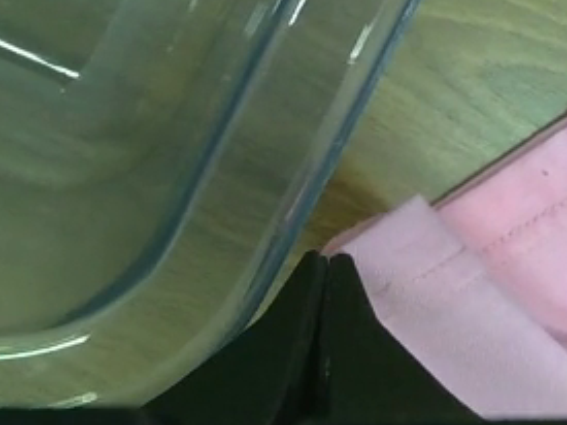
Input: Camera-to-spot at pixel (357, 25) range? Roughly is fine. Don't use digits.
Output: nineteen centimetres
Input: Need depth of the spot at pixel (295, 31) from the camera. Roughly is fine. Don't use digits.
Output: nineteen centimetres
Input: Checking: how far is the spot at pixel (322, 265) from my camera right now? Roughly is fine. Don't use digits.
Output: fourteen centimetres
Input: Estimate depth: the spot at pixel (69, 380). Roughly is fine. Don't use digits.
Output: twenty-one centimetres
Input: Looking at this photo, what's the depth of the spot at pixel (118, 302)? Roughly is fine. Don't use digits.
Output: twenty-one centimetres
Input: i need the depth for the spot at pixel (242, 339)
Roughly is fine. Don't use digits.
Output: ten centimetres
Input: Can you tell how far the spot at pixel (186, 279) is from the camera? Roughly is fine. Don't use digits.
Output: twenty-one centimetres
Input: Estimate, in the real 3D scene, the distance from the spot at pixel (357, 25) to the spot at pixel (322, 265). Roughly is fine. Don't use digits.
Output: eight centimetres
